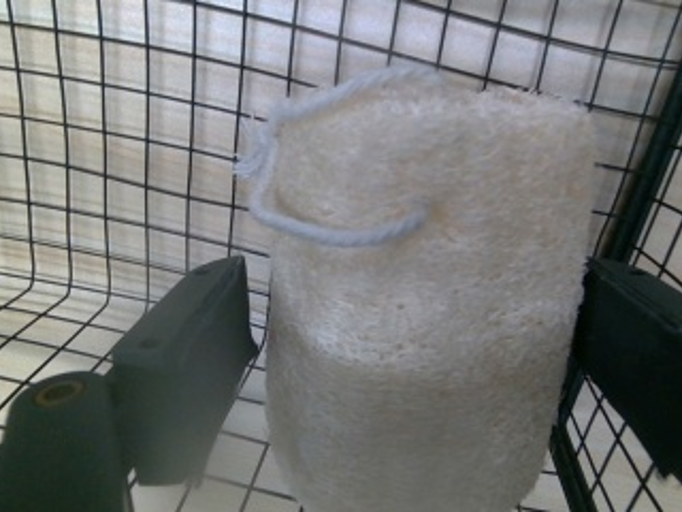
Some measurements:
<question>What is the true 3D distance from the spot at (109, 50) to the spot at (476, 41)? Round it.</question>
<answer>10 cm</answer>
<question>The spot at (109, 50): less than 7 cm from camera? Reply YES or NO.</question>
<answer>NO</answer>
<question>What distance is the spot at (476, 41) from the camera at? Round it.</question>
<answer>11 cm</answer>
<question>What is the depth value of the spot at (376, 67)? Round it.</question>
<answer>12 cm</answer>
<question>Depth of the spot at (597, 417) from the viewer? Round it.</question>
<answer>14 cm</answer>
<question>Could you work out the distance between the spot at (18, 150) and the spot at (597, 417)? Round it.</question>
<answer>20 cm</answer>
